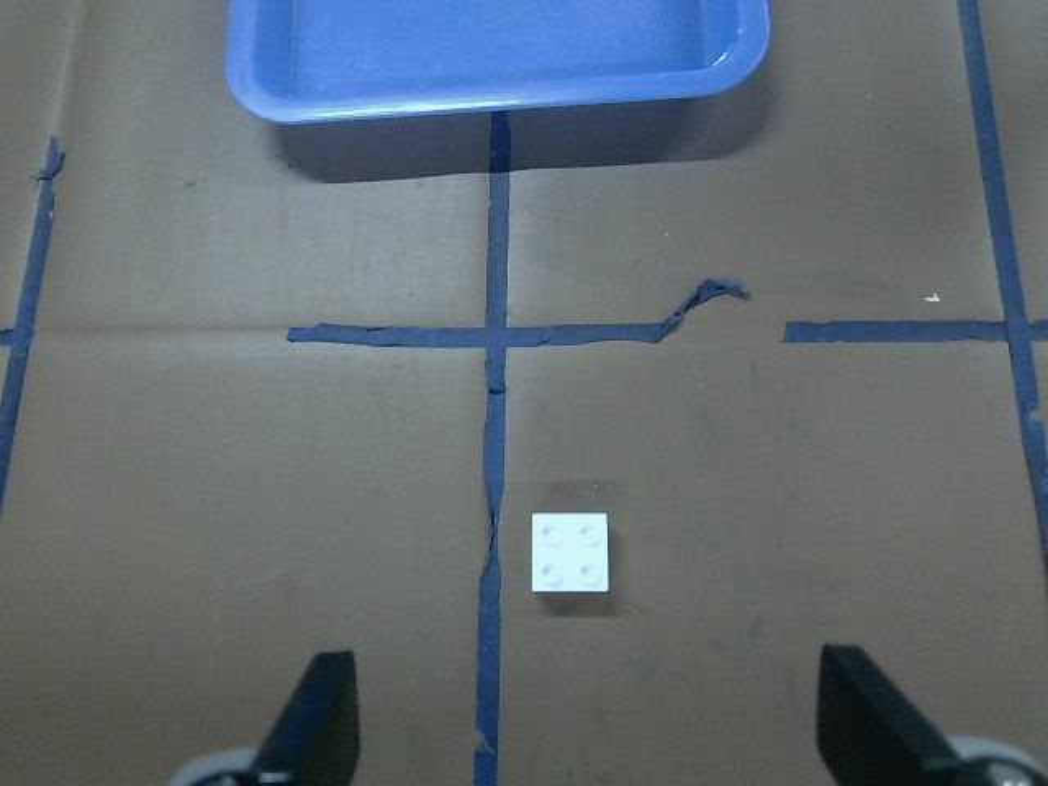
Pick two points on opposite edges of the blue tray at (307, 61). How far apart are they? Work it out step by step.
Actual size ≈ 25.6 cm
Opposite edges: (226, 61), (758, 61)
Size in the image = 758 - 226 = 532 px
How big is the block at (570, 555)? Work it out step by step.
Actual size ≈ 3.2 cm
Opposite edges: (570, 513), (570, 591)
Size in the image = 591 - 513 = 78 px
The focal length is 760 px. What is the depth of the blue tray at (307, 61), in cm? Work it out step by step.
Depth = focal length · actual size / size in the image = 760 · 25.6 / 532 = 36.6 cm
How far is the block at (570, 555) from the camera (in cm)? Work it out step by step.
Depth = focal length · actual size / size in the image = 760 · 3.2 / 78 = 31.2 cm
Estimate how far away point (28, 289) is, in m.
0.387
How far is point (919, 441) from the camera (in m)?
0.335
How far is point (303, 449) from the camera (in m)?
0.356
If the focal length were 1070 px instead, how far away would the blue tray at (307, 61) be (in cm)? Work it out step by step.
Depth = focal length · actual size / size in the image = 1070 · 25.6 / 532 = 51.5 cm
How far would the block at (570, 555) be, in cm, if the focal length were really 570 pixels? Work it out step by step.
Depth = focal length · actual size / size in the image = 570 · 3.2 / 78 = 23.4 cm
